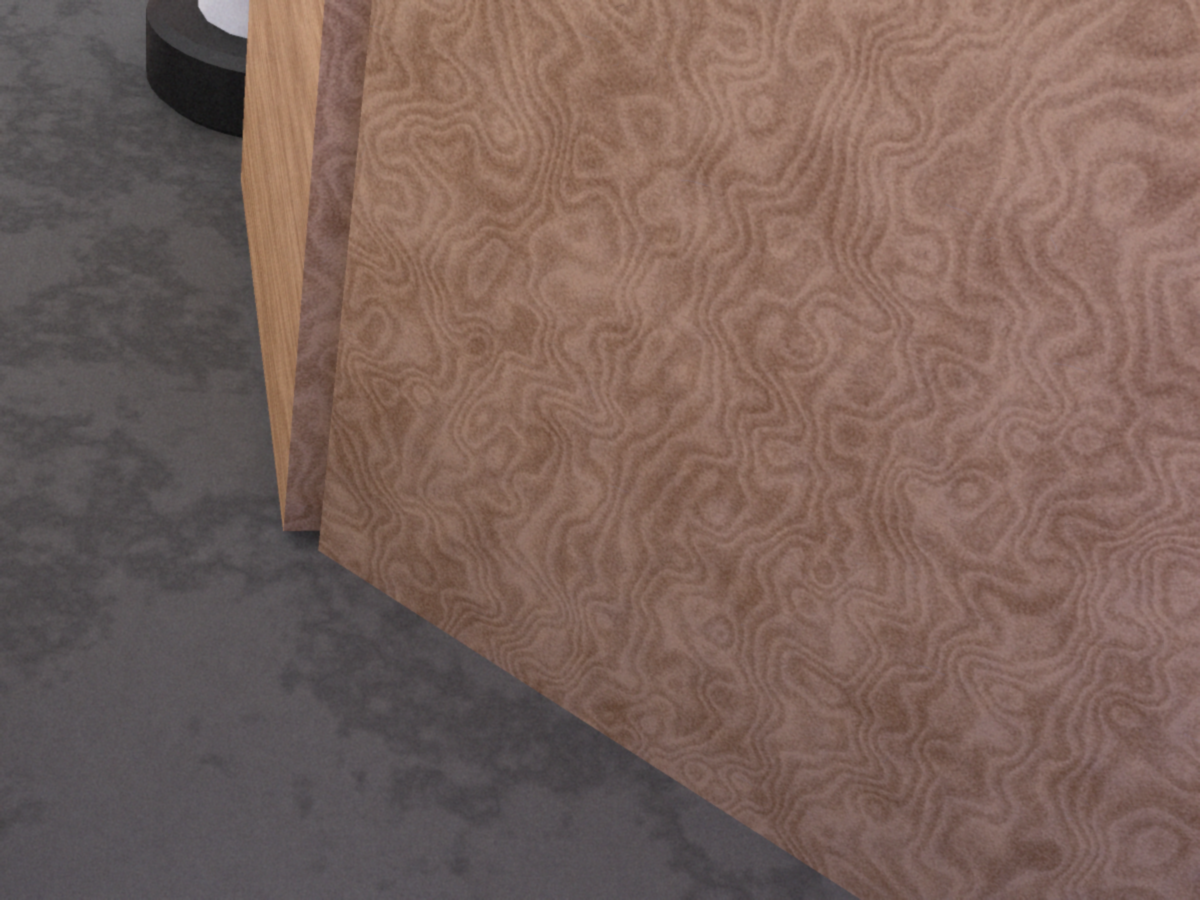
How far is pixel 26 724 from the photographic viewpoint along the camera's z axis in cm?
40.0

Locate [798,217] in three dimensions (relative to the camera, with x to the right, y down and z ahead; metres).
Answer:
(0.040, -0.047, 0.322)

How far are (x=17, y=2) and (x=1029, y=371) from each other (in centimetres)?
54.2

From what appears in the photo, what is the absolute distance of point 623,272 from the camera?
1.163ft

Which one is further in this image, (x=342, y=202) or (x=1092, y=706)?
(x=342, y=202)

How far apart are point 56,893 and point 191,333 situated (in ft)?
0.727

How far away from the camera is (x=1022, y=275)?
301 millimetres

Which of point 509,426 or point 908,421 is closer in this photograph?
point 908,421

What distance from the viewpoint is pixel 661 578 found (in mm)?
392

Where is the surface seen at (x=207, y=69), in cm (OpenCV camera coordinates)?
(-15.4, -14.9, 61.9)

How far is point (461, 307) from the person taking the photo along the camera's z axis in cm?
38.8

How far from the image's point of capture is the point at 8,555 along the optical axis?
442 mm

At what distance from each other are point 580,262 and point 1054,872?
0.178 m

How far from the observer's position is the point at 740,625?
384 millimetres

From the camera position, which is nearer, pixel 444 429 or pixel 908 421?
pixel 908 421

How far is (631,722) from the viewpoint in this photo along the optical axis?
1.389 feet

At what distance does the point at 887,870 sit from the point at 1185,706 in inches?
3.94

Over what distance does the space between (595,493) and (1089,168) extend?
0.500 ft

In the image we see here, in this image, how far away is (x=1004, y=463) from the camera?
322 millimetres

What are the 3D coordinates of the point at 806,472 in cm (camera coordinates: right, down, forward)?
(4.6, 0.5, 35.1)

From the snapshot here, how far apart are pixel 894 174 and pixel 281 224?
21.6 cm
